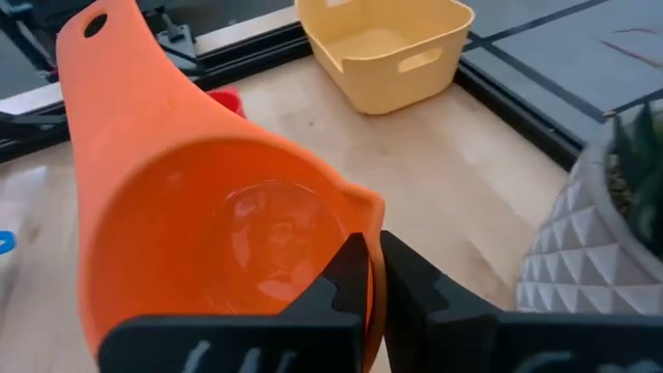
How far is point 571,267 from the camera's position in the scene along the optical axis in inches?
5.83

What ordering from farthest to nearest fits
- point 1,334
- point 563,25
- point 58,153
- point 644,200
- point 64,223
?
point 563,25, point 58,153, point 64,223, point 1,334, point 644,200

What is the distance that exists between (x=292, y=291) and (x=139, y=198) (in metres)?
0.06

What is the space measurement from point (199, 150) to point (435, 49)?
30.3cm

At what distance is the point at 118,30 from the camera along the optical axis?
0.326 ft

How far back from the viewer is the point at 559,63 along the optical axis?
5.567 ft

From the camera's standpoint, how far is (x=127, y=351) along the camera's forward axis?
0.04 metres

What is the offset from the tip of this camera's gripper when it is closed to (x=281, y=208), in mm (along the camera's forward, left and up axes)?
(18, 30, 11)

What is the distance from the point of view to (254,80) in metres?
0.46

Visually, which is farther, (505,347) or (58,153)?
(58,153)

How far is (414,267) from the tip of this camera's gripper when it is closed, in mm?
32

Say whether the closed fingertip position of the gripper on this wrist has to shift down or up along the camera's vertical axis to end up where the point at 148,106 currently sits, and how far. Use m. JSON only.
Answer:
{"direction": "up", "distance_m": 0.041}

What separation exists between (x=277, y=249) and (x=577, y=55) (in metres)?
2.17

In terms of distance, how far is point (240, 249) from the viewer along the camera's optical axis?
5.00 inches

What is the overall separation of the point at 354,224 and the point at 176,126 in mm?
59

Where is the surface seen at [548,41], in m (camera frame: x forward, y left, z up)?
(1.831, -1.190, 0.813)

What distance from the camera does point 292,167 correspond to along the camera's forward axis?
110 millimetres

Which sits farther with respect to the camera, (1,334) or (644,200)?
(1,334)

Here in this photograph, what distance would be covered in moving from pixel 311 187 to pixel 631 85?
201.0 centimetres

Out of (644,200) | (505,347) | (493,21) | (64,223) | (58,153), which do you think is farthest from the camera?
(493,21)

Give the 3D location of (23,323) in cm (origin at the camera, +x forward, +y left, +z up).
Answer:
(27.2, 25.3, -11.0)

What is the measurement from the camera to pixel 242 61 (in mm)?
458

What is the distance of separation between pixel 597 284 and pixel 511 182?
0.17 meters

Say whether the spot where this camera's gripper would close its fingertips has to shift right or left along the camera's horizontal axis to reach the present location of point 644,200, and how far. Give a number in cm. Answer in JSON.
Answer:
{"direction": "right", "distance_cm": 9.6}

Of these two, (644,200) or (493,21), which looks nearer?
(644,200)

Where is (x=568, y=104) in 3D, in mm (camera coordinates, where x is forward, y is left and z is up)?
(1451, -1029, 372)

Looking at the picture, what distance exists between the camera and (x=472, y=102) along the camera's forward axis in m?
0.36
